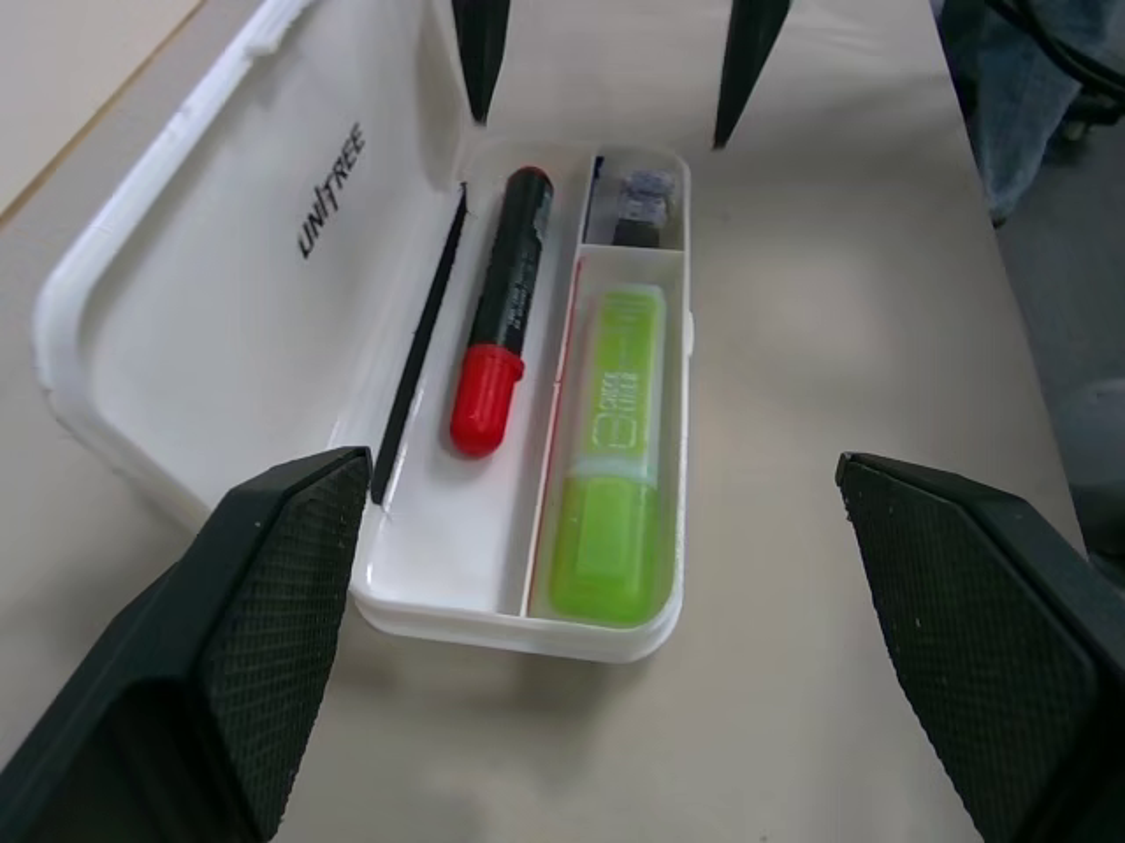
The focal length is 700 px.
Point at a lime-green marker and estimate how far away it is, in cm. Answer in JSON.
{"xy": [603, 562], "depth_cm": 16.5}
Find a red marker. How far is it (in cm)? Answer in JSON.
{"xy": [489, 367], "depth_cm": 20.2}
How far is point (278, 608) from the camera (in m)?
0.07
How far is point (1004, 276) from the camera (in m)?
0.25
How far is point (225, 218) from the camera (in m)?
0.13
